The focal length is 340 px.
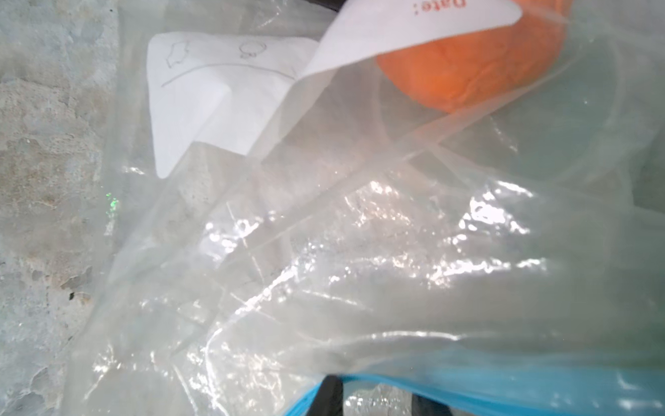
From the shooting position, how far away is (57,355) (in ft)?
0.544

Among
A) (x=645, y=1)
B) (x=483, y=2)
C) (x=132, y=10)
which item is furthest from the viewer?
(x=132, y=10)

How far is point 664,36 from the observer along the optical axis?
131 millimetres

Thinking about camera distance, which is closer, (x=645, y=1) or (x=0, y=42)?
(x=645, y=1)

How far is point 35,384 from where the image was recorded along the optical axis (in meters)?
0.165

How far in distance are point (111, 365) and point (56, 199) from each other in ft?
0.272

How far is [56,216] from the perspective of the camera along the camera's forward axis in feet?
0.600

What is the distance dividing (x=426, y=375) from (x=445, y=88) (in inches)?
3.74

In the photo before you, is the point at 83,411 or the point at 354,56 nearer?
the point at 354,56

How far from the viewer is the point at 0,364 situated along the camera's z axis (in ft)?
0.561

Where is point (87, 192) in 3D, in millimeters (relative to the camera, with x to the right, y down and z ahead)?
(-120, -7, 182)

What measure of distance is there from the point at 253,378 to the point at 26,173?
157 mm

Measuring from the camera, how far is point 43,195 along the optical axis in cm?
18.7

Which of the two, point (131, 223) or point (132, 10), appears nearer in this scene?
point (131, 223)

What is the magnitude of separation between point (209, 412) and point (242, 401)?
0.046 ft

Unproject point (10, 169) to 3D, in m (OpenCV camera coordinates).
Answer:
(-0.165, -0.019, 0.195)

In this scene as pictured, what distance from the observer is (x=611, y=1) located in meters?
0.139

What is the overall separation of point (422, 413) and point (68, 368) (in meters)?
0.161

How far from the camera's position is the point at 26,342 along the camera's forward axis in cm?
17.1

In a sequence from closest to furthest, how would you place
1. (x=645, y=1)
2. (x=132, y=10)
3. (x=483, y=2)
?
(x=483, y=2) → (x=645, y=1) → (x=132, y=10)

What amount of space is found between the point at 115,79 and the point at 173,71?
0.304ft

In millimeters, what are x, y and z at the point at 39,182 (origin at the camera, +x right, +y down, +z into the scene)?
(-147, -12, 189)

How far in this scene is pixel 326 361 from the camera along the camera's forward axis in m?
0.136
